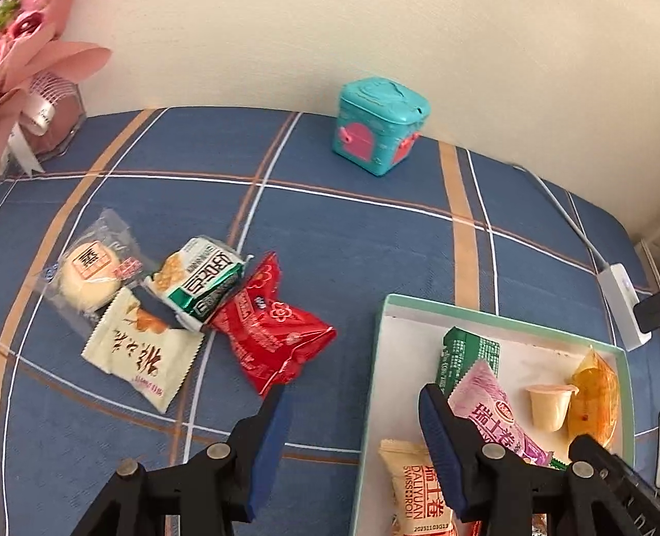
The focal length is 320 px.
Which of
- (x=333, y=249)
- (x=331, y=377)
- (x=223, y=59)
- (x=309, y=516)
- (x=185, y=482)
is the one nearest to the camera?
(x=185, y=482)

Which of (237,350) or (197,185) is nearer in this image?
(237,350)

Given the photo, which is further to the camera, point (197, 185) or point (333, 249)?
point (197, 185)

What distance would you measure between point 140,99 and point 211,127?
160mm

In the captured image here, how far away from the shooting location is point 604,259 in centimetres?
33.8

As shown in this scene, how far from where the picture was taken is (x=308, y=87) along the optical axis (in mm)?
360

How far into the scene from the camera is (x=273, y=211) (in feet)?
0.926

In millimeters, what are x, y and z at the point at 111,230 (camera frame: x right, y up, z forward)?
(-182, 38, 217)

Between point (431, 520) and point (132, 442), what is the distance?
20.5cm

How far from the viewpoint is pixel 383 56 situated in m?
0.316

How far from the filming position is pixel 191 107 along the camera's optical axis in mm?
377

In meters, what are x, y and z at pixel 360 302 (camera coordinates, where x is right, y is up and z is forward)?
(0.023, -0.027, 0.245)

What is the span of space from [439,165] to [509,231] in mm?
118

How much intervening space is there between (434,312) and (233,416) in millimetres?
164

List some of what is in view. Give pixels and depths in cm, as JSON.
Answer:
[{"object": "blue plaid cloth", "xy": [354, 245], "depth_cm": 27.3}]

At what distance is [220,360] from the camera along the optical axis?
20.9 cm

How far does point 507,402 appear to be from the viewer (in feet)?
0.521

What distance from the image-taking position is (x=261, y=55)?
326 millimetres
